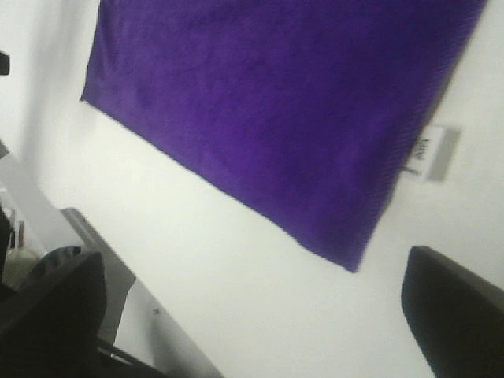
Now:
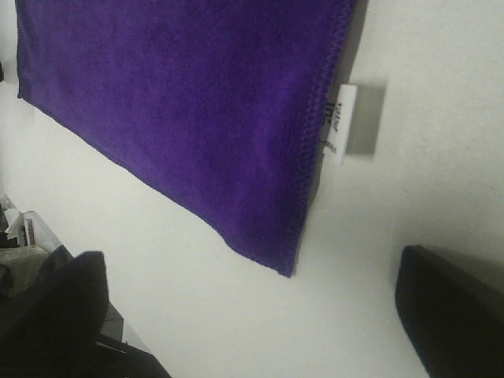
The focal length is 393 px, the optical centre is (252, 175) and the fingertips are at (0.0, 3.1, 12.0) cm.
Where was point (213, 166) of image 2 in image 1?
[292, 178]
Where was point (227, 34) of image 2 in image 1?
[327, 76]
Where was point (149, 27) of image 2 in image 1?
[247, 60]
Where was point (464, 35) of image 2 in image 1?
out of view
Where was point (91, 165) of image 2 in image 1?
[158, 170]
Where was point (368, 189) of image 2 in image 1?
[438, 205]
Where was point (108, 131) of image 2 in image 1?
[184, 141]
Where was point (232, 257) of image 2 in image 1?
[298, 256]
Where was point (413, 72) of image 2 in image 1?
[484, 124]
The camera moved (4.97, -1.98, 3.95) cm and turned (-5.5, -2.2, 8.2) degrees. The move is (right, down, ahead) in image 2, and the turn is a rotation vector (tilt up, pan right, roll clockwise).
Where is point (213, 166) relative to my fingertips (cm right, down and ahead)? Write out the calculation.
In image 1: (292, 178)
Lens distortion: small
Corrected for the turn = (292, 178) rotated by (5.5, 2.2, -8.2) degrees = (305, 133)
Shift in x = 305 - 213 = 92 px
Pixels from centre = 305 - 252 = 53 px
Depth = (focal length · move right - pixels from centre · move ahead) / shift = (393 · 4.97 - 53 · 3.95) / 92 = (1953.21 - 209.35) / 92 = 1743.86 / 92 = 19.0 cm
Right of the camera = (x - centre x) · depth / focal length = (213 - 252) · 19.0 / 393 = -1.9 cm
Down from the camera = (y - centre y) · depth / focal length = (166 - 175) · 19.0 / 393 = -0.4 cm
From the fingertips = (right, down, depth) - fingertips = (-1.9, -0.4, 19.0) - (0.0, 3.1, 12.0) = (-1.9, -3.5, 7.0) cm
Between the fingers? no
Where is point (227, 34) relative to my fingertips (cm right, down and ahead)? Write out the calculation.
In image 1: (327, 76)
Lens distortion: small
Corrected for the turn = (327, 76) rotated by (5.5, 2.2, -8.2) degrees = (327, 23)
Shift in x = 327 - 227 = 100 px
Pixels from centre = 327 - 252 = 75 px
Depth = (focal length · move right - pixels from centre · move ahead) / shift = (393 · 4.97 - 75 · 3.95) / 100 = (1953.21 - 296.25) / 100 = 1656.96 / 100 = 16.6 cm
Right of the camera = (x - centre x) · depth / focal length = (227 - 252) · 16.6 / 393 = -1.1 cm
Down from the camera = (y - centre y) · depth / focal length = (34 - 175) · 16.6 / 393 = -6.0 cm
From the fingertips = (right, down, depth) - fingertips = (-1.1, -6.0, 16.6) - (0.0, 3.1, 12.0) = (-1.1, -9.1, 4.6) cm
Between the fingers? no
